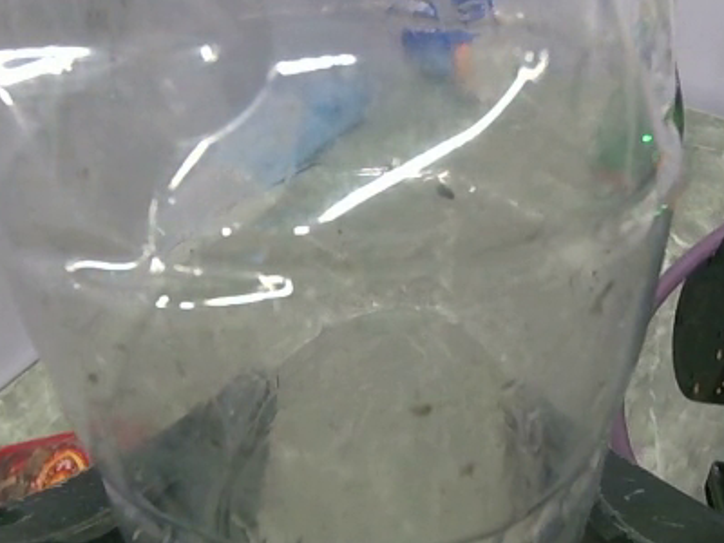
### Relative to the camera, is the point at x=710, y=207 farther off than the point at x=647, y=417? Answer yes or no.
Yes

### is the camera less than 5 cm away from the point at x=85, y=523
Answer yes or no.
No

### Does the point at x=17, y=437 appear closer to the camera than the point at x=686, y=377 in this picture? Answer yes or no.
No

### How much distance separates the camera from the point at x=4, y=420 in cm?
I'd say 58.6 cm.

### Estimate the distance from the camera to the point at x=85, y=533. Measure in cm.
Somewhere near 7.3 cm.

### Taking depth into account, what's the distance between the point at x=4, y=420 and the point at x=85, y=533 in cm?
Somewhere around 58.2 cm.

